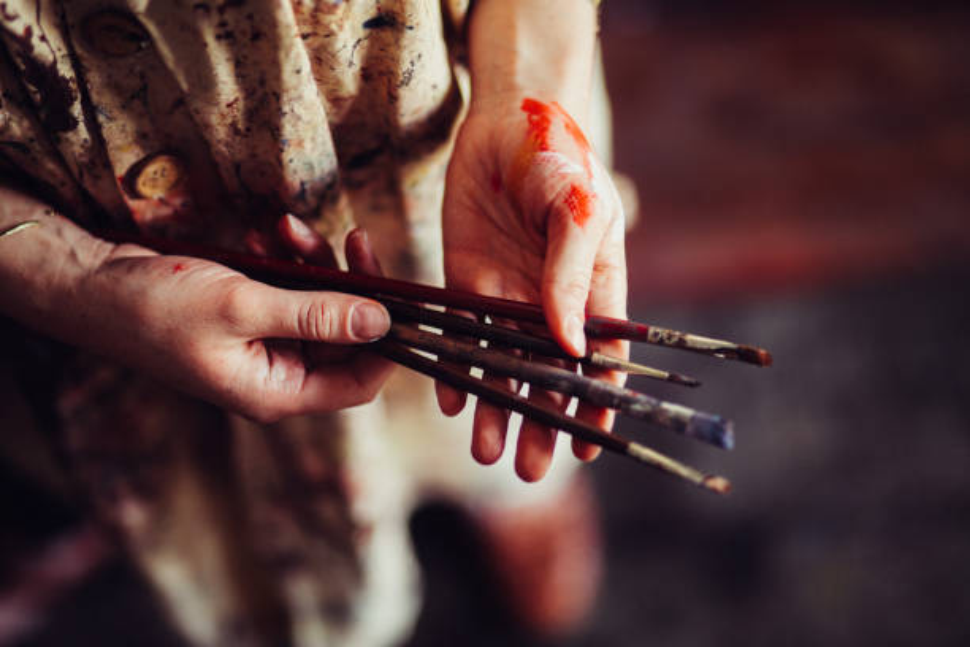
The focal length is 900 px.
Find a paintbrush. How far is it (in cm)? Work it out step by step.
Location: (441, 298)
Edges: (103, 237), (769, 356)
Size in the image = √((769 - 103)² + (356 - 237)²) = 677 px
Actual size ≈ 30.0 cm
Depth = focal length · actual size / size in the image = 900 · 30.0 / 677 = 39.9 cm
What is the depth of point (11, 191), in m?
0.387
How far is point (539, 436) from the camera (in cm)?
38.6
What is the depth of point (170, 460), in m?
0.522
